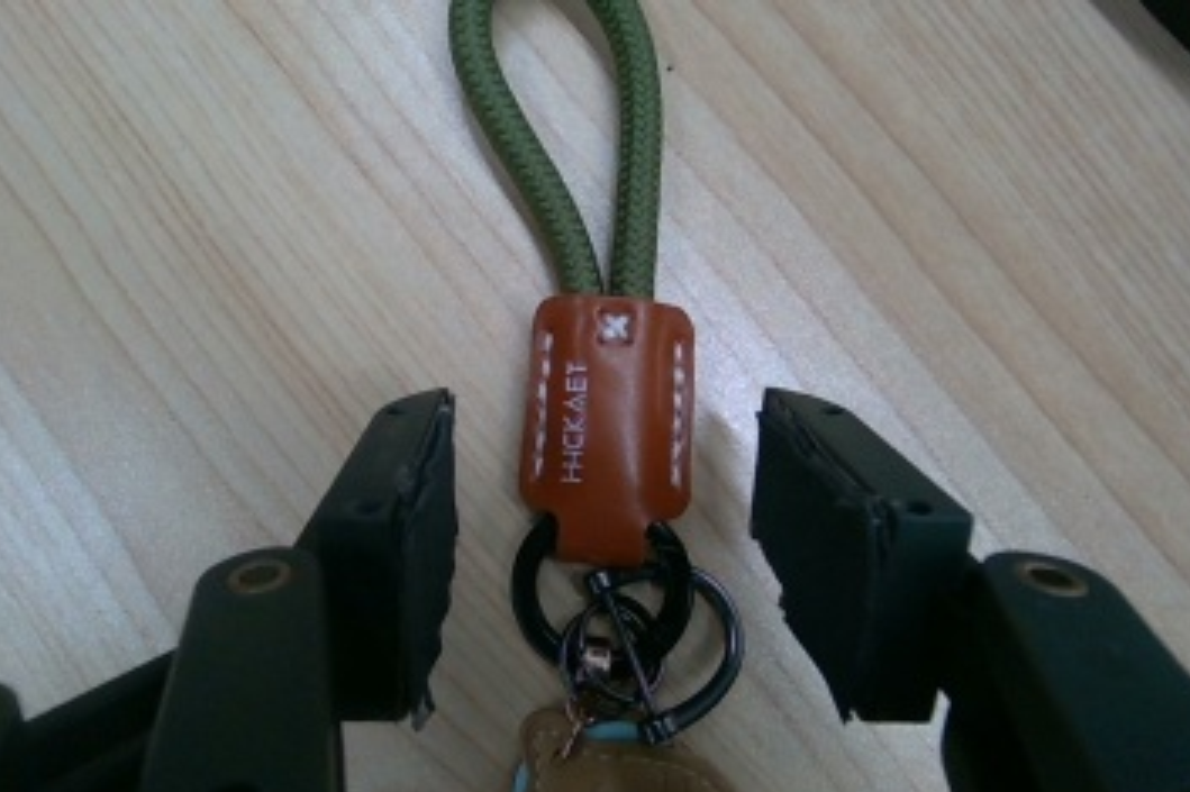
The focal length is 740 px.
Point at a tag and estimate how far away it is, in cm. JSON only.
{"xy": [611, 345], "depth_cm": 10.9}
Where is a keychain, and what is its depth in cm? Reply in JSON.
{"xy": [601, 473], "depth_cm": 10.7}
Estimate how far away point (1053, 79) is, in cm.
12.6
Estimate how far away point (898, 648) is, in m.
0.071
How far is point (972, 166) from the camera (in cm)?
12.4
